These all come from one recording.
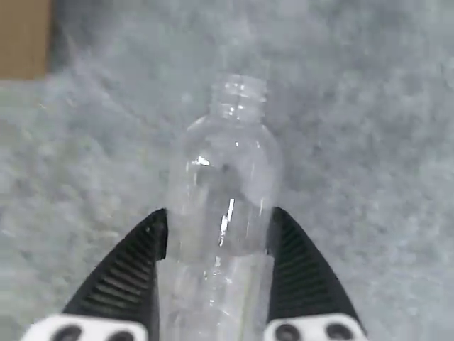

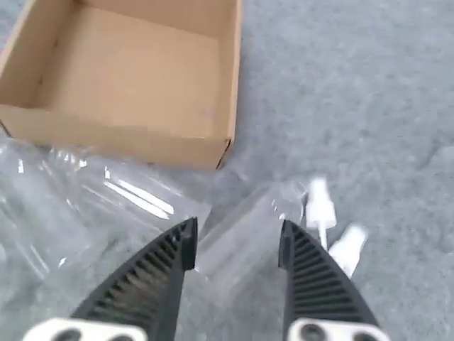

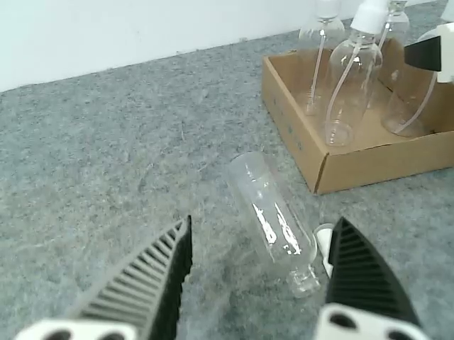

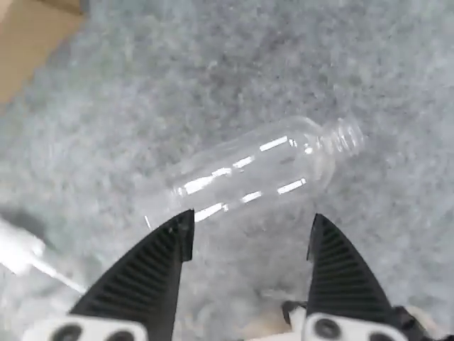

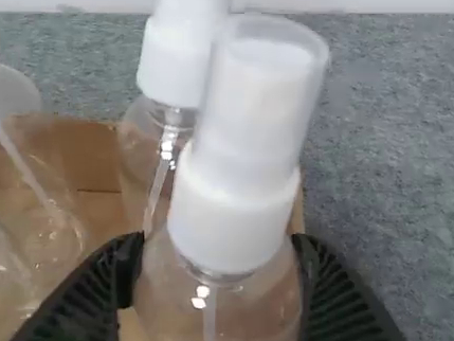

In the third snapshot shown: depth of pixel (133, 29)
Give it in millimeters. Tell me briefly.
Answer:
The camera's distance to pixel (133, 29) comes out to 489 millimetres.
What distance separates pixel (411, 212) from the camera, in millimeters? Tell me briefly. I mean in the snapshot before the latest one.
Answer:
The camera's distance to pixel (411, 212) comes out to 187 millimetres.
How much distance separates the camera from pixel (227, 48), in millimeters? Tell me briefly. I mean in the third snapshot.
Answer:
The photo places pixel (227, 48) at a depth of 500 millimetres.
